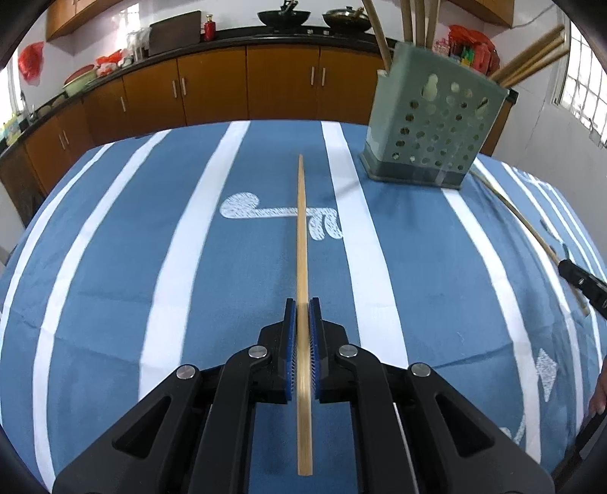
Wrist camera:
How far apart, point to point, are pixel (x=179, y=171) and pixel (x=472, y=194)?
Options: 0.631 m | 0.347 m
0.347 m
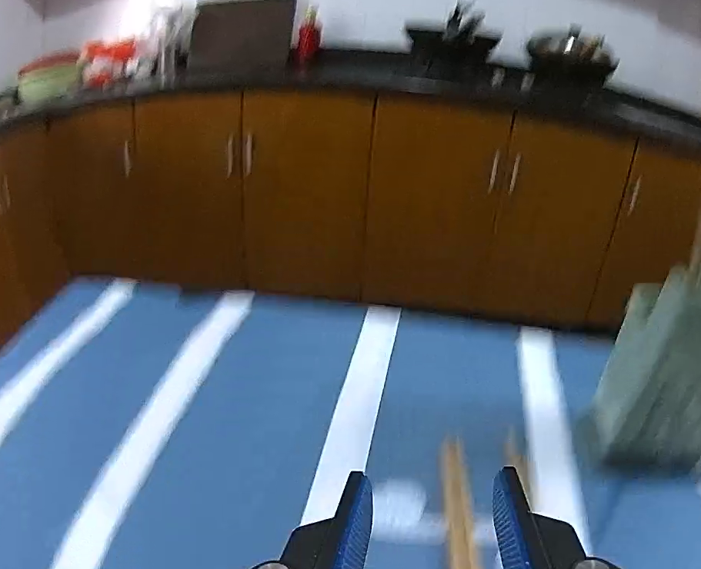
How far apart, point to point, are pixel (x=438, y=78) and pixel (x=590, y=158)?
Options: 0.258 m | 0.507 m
0.507 m
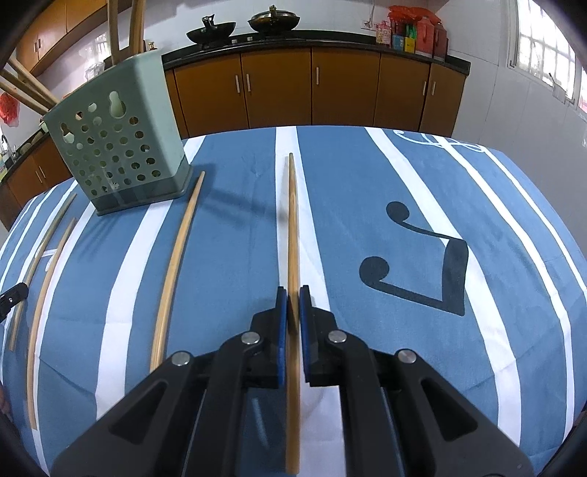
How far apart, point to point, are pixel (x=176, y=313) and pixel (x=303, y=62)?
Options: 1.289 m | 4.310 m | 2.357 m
1.289 m
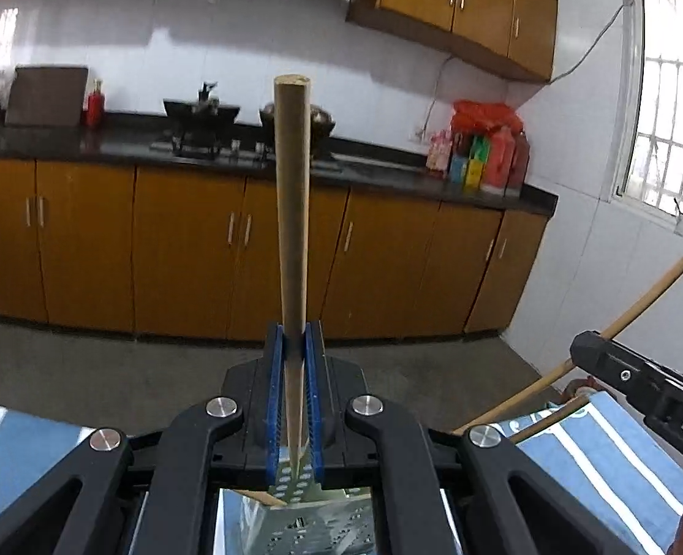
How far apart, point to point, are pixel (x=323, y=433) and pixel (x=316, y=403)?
0.009 m
